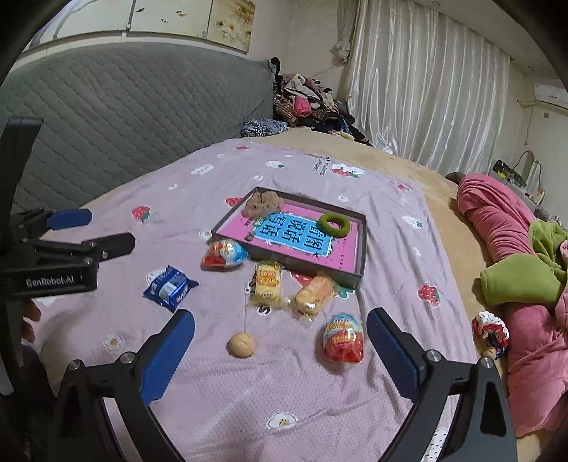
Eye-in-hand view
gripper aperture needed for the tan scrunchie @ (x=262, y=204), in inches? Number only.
2.7
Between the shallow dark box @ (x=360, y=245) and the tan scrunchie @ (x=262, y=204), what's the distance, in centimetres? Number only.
24.8
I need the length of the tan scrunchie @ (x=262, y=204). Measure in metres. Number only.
0.098
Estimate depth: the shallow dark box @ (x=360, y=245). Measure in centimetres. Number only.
47.0
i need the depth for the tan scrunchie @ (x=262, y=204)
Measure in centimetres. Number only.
51.5
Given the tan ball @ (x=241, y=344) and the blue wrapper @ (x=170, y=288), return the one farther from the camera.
blue wrapper
